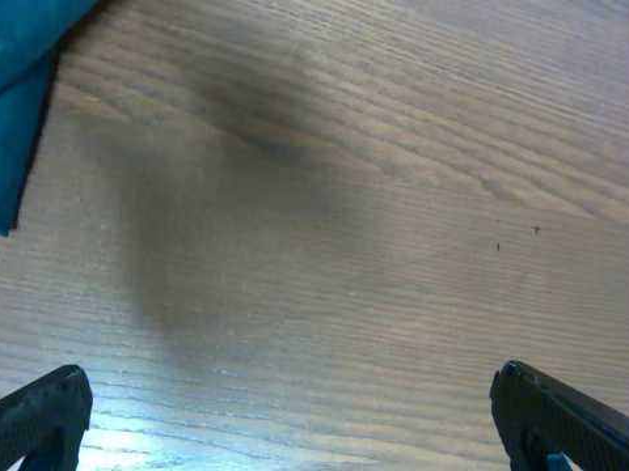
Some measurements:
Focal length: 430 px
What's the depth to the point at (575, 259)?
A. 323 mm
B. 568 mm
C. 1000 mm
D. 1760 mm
A

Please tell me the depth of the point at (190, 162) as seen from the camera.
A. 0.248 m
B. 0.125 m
A

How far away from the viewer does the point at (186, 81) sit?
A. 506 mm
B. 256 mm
B

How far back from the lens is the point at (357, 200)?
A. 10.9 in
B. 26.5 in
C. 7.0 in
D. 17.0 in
A

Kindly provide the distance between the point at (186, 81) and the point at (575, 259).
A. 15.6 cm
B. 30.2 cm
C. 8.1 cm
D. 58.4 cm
B

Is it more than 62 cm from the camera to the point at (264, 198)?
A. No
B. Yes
A

